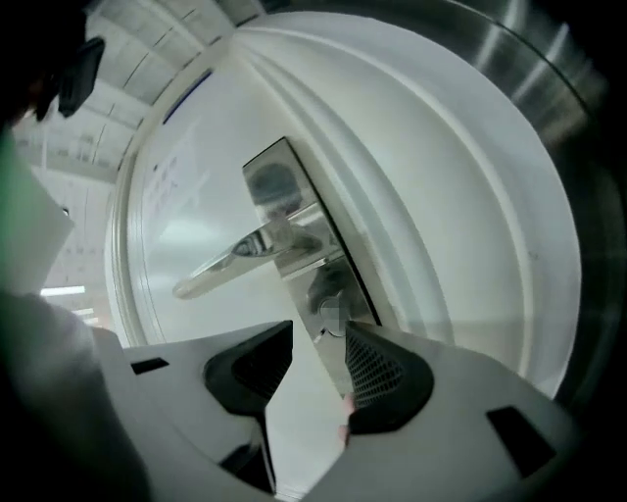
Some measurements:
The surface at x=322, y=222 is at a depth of 5.2 in.
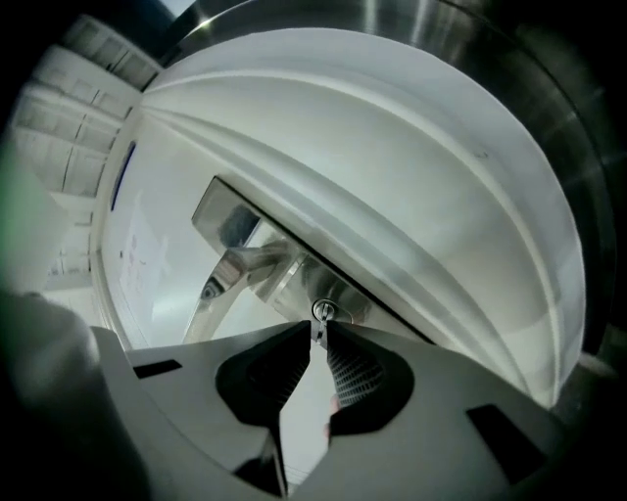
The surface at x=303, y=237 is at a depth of 5.1 in.
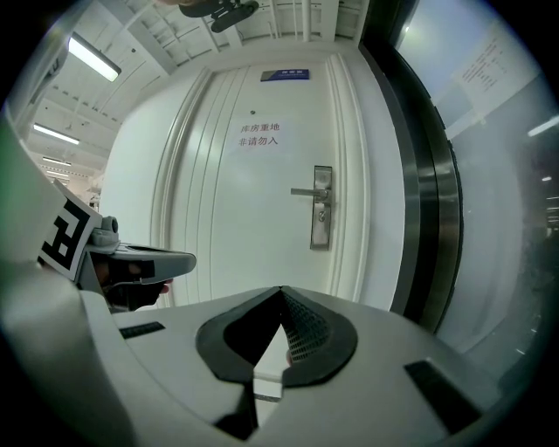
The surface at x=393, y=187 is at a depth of 16.7 in.
